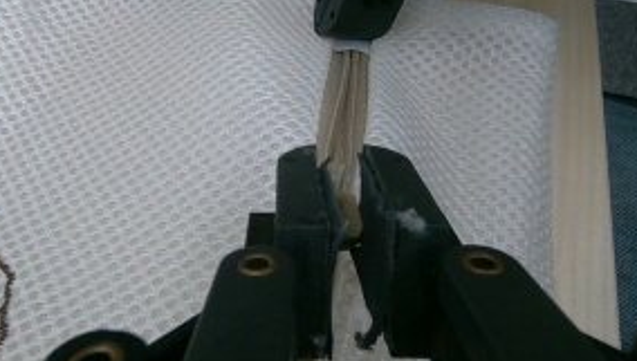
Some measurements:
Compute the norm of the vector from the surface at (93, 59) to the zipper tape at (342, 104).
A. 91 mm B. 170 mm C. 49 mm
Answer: A. 91 mm
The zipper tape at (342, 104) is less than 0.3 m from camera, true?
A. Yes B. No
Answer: A. Yes
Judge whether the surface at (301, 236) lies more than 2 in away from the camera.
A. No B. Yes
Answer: B. Yes
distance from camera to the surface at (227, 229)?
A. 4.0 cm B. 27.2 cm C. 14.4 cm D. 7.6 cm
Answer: C. 14.4 cm
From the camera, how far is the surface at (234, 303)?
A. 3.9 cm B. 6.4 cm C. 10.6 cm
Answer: B. 6.4 cm
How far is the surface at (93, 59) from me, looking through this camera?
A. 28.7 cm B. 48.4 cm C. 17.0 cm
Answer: C. 17.0 cm
